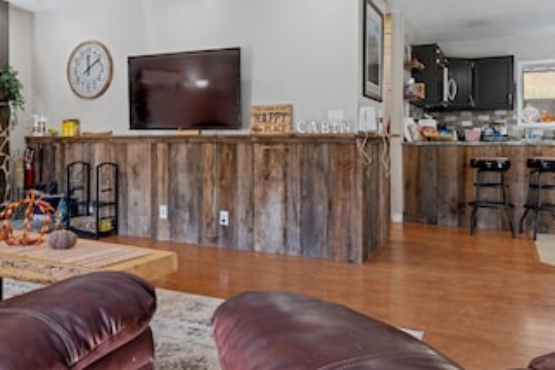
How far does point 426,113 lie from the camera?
26.3 feet

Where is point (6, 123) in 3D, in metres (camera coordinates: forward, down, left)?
(5.04, -0.66, 2.93)

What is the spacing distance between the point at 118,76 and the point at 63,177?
1265 mm

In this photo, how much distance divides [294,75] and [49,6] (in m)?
3.09

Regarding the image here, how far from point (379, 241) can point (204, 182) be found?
170cm

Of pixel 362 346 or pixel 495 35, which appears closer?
pixel 362 346

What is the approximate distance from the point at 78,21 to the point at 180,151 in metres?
2.16

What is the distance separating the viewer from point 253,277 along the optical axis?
3631mm

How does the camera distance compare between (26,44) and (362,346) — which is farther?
(26,44)

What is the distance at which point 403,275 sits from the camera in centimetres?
378

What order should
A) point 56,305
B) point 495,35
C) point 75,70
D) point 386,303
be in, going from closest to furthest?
point 56,305 → point 386,303 → point 75,70 → point 495,35

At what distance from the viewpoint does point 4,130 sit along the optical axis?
5.03 metres

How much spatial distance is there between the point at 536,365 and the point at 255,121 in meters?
3.56

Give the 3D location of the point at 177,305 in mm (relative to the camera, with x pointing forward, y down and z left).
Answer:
(2909, 691, 597)

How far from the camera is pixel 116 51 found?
520 cm

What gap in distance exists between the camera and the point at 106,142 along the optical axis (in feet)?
16.4

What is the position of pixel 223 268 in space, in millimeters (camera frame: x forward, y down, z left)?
(3828, 629, 427)

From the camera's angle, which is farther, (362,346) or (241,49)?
(241,49)

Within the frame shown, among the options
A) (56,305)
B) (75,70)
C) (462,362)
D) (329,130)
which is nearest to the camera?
(56,305)

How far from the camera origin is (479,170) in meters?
5.67

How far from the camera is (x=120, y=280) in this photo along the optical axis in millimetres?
1342

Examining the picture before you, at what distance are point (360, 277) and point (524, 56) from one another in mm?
5713

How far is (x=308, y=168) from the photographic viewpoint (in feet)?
14.0
